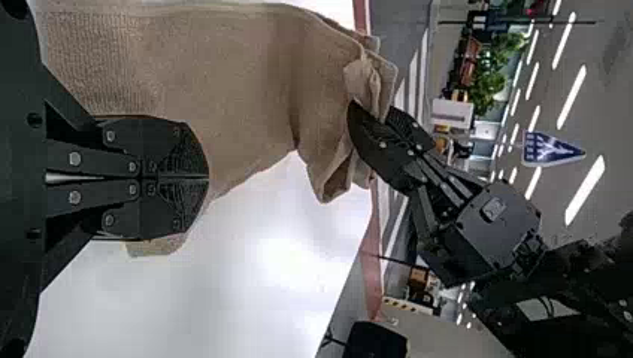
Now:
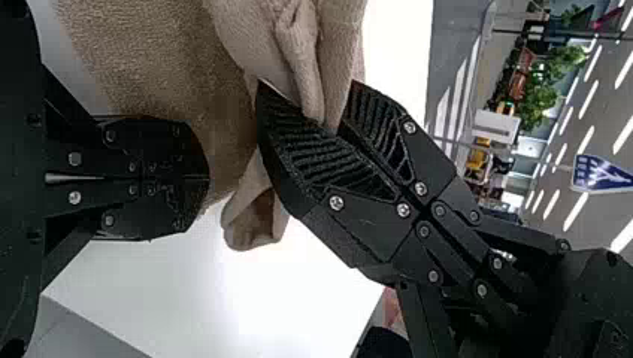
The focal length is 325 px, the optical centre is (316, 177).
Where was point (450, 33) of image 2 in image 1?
[397, 27]
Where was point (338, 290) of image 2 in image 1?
[289, 287]
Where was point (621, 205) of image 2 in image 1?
[569, 174]
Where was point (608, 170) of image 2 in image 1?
[554, 145]
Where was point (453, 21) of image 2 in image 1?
[400, 16]
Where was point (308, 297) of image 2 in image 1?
[252, 298]
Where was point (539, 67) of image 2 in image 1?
[486, 55]
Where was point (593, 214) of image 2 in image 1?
[547, 186]
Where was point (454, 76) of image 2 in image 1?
[407, 69]
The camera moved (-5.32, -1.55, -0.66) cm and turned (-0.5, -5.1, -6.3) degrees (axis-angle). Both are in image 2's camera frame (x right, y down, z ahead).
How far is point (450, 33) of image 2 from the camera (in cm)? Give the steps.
Match in image 1: (397, 27)
Lens distortion: small
Without the rotation = (397, 27) rotated by (0.5, 5.1, 6.3) degrees = (446, 31)
Shift in x = 446 - 450 = -4 px, too small to triangulate
Estimated depth: about 390.5 cm
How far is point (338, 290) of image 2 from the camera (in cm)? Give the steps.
Match in image 1: (289, 287)
Lens distortion: small
Without the rotation = (289, 287) rotated by (0.5, 5.1, 6.3) degrees = (306, 281)
Shift in x = 306 - 338 = -32 px
Pixels from centre = 306 - 316 = -10 px
Depth = (focal length * move right - pixels from centre * move ahead) / shift = (325 * (-5.32) - (-10) * (-0.66)) / (-32) = (-1729 - 6.6) / (-32) = -1735.6 / (-32) = 54.2 cm
